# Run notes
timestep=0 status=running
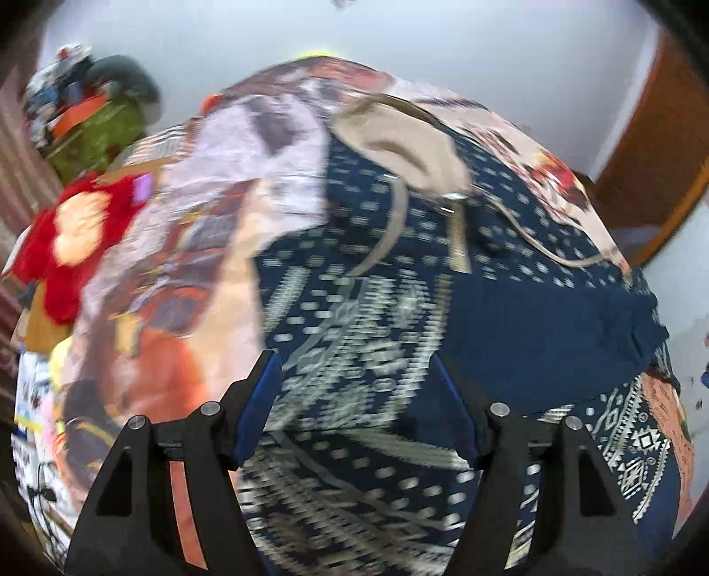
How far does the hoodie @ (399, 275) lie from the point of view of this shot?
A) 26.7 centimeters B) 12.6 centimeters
A
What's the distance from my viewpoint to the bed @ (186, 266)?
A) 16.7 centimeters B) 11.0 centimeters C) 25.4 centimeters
C
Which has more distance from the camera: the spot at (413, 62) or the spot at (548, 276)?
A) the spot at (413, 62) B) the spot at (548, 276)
A
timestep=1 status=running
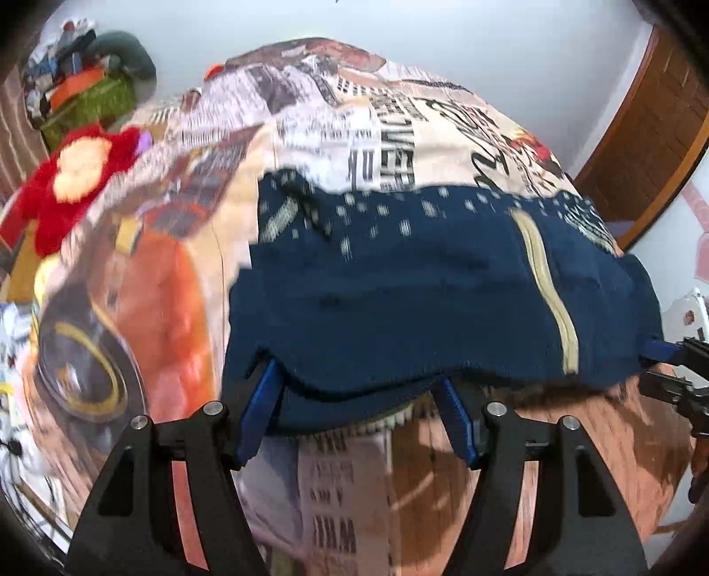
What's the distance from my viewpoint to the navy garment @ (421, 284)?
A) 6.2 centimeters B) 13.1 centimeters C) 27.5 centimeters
B
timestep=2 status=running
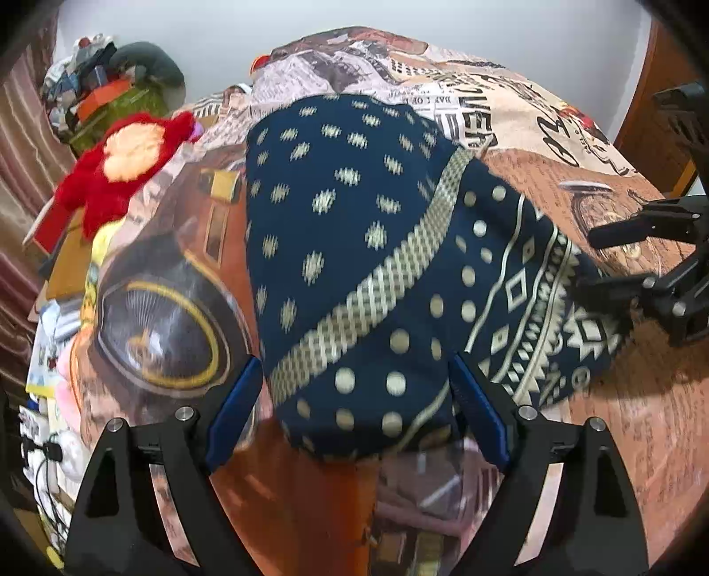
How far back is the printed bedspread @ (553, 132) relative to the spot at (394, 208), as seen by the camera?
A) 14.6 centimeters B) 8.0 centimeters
A
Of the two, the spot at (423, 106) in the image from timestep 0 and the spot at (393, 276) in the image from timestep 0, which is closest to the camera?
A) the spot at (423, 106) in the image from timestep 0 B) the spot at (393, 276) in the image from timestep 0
B
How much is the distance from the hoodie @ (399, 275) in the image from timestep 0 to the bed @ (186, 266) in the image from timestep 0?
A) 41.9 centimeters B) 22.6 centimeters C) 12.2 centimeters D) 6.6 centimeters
B
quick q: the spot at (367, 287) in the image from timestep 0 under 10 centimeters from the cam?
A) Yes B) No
B
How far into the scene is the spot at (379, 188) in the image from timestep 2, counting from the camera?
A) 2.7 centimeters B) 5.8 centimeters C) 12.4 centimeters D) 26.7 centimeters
C
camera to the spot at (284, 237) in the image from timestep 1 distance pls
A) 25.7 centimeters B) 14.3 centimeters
A
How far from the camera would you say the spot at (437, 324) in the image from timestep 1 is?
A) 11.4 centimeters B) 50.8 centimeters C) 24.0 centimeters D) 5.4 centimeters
A
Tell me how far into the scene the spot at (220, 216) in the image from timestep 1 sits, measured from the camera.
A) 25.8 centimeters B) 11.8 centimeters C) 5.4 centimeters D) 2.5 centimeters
A
